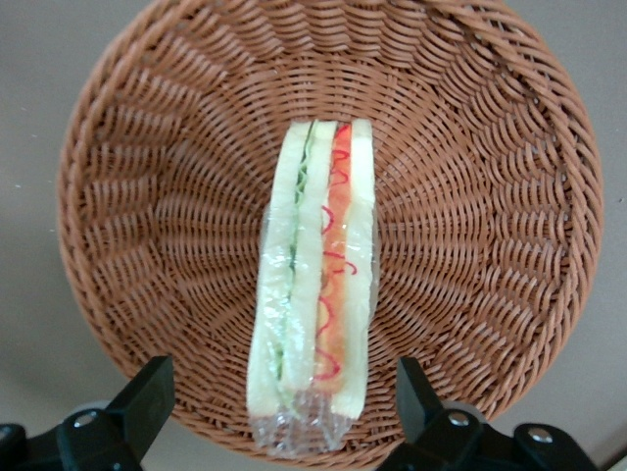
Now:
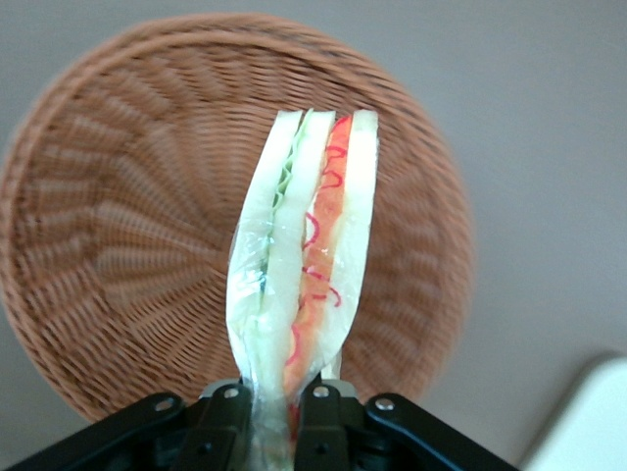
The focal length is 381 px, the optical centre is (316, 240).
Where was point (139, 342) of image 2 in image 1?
[185, 302]
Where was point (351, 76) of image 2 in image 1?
[516, 58]
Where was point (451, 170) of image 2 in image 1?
[597, 193]
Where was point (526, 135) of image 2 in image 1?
out of view
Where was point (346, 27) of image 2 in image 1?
out of view
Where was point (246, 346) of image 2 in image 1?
moved
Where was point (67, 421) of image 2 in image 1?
[93, 364]
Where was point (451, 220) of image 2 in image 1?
[578, 249]
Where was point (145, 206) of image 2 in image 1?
[225, 158]
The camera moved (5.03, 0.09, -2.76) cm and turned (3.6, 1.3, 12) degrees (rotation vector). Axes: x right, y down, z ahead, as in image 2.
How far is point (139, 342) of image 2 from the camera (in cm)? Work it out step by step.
In image 1: (185, 302)
Lens distortion: small
Corrected for the turn = (185, 302) rotated by (-3.6, -1.3, -12) degrees = (192, 355)
Parallax in x = 192 − 139 = 53 px
Pixels from centre = 192 − 316 = -124 px
Depth = (focal length × move right − pixels from centre × move ahead) ÷ parallax = (381 × 5.03 − (-124) × (-2.76)) ÷ 53 = (1916.43 − 342.24) ÷ 53 = 1574.19 ÷ 53 = 29.7 cm
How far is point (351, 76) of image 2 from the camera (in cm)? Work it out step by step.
In image 1: (516, 58)
Lens distortion: small
Corrected for the turn = (516, 58) rotated by (-3.6, -1.3, -12) degrees = (461, 53)
Parallax in x = 461 − 351 = 110 px
Pixels from centre = 461 − 316 = 145 px
Depth = (focal length × move right − pixels from centre × move ahead) ÷ parallax = (381 × 5.03 − 145 × (-2.76)) ÷ 110 = (1916.43 − (-400.2)) ÷ 110 = 2316.63 ÷ 110 = 21.1 cm
